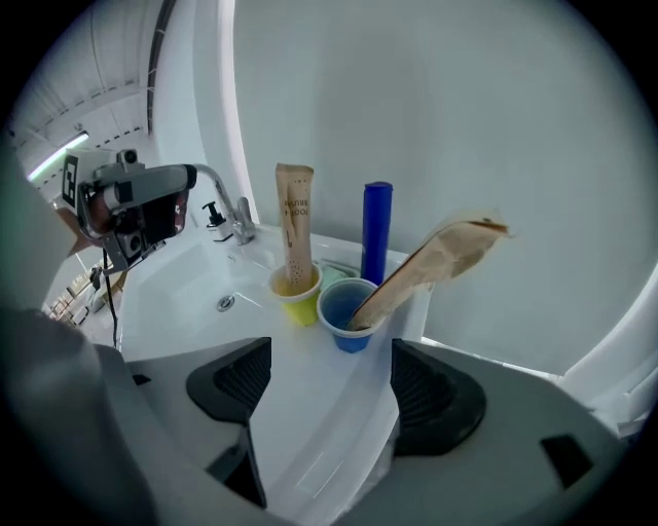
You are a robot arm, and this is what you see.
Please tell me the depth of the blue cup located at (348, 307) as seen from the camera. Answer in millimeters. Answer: about 201 mm
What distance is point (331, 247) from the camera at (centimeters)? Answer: about 31.1 cm
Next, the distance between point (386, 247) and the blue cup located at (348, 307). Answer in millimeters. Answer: about 93 mm
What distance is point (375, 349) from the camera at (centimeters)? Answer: about 17.2 cm
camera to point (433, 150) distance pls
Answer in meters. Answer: about 0.226 m
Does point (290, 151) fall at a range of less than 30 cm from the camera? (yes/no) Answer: no
